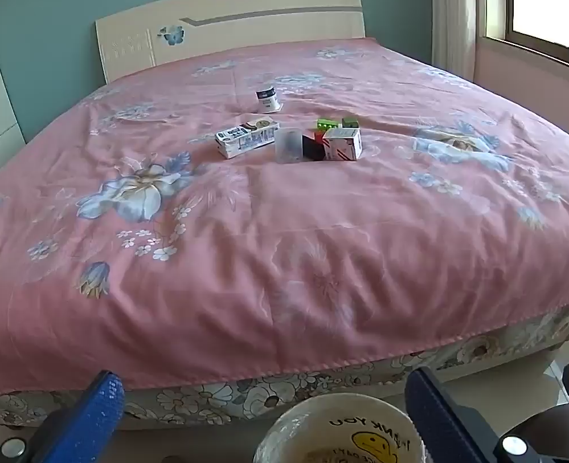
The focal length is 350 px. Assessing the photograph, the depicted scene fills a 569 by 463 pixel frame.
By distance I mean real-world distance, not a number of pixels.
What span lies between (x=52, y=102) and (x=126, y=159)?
2191 mm

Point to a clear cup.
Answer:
[289,144]

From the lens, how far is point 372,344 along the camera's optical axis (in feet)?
1.41

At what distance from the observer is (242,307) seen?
1.268ft

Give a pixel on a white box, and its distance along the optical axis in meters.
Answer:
(343,144), 0.574 meters

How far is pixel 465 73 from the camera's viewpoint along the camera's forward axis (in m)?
1.89

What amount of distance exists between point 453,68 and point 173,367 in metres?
2.40

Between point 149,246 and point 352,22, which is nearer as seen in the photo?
point 149,246

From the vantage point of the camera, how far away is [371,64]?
1.37 metres

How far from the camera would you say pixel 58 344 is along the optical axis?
36.1 cm

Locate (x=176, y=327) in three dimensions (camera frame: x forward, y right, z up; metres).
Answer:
(0.377, -0.125, -0.109)

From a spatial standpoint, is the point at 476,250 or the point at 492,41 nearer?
the point at 476,250

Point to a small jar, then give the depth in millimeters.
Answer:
(268, 98), 849 millimeters

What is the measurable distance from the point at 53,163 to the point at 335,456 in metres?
1.03

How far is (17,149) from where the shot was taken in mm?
2106

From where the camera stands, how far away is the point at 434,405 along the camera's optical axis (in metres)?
0.09

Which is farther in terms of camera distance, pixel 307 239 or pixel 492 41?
pixel 492 41

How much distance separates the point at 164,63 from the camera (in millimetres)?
2077

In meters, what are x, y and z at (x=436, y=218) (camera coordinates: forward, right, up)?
(0.432, 0.200, 0.021)

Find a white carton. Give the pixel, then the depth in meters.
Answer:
(246,137), 0.646 meters

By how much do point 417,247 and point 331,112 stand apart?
1.645 ft
